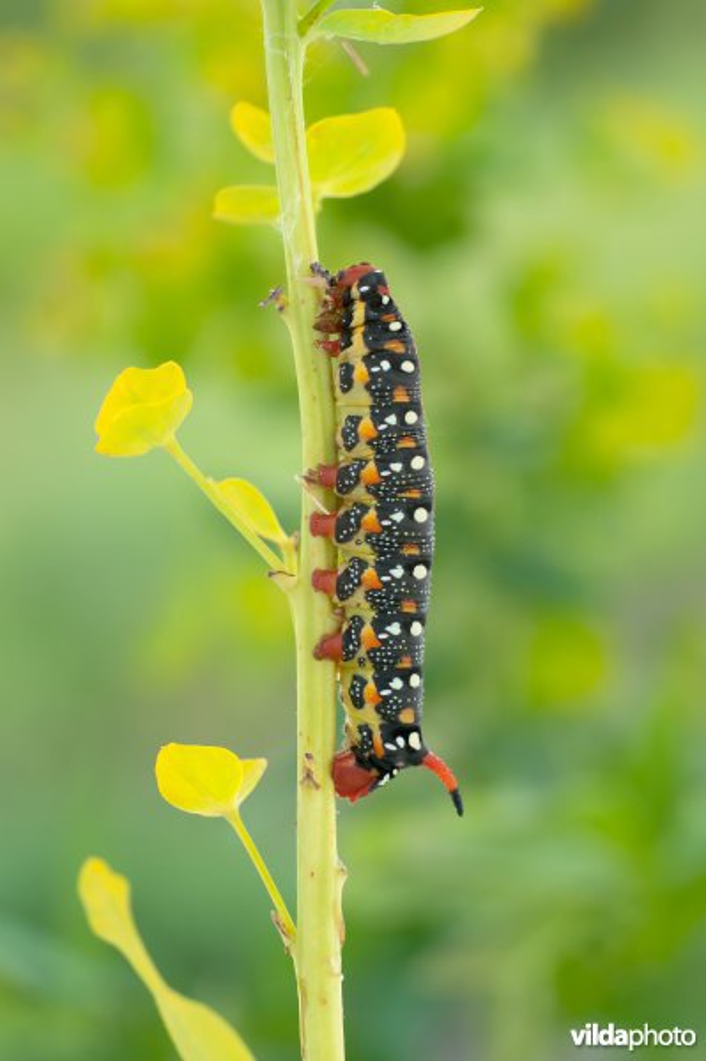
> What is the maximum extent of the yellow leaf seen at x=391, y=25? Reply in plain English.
From one end to the other, the yellow leaf seen at x=391, y=25 is roughly 0.021 m.
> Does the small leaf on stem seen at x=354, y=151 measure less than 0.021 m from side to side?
yes
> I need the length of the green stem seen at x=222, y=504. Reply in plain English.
Taking its longest dimension, the green stem seen at x=222, y=504 measures about 0.022 m.
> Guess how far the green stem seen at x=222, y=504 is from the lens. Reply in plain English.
From the lens, the green stem seen at x=222, y=504 is about 0.285 m away.
